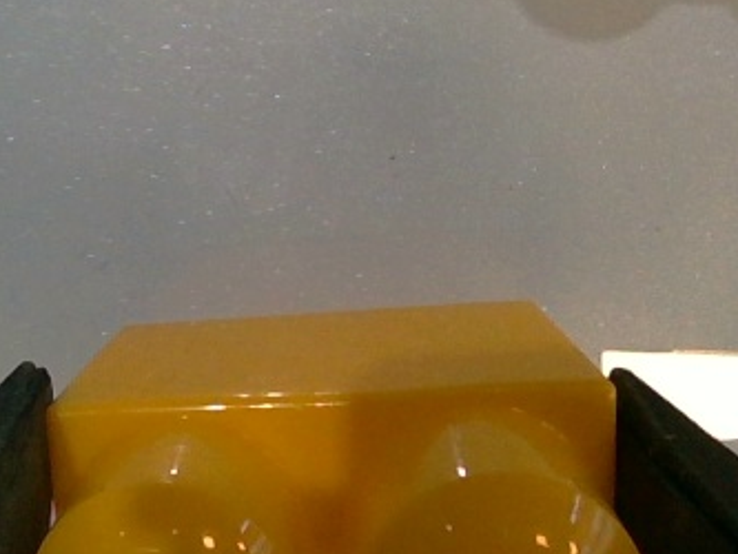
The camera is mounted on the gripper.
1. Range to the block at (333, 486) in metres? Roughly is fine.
0.09
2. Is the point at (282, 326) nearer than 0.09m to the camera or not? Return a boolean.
False
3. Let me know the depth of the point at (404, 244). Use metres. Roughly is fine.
0.14
